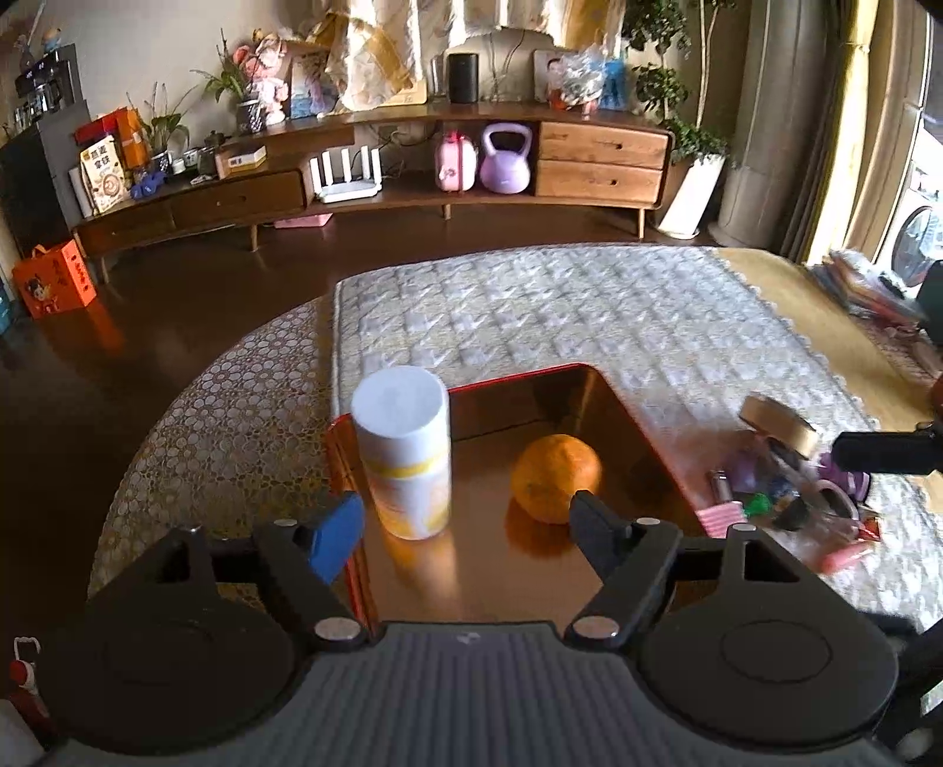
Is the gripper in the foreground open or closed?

The gripper is open.

Does the white bottle near <404, 449> surpass 93 mm in width? (Y/N)

N

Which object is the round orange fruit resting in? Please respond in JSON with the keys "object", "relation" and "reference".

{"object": "orange fruit", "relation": "in", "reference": "red-rimmed tray"}

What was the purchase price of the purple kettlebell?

The price of the kettlebell cannot be determined from the photo.

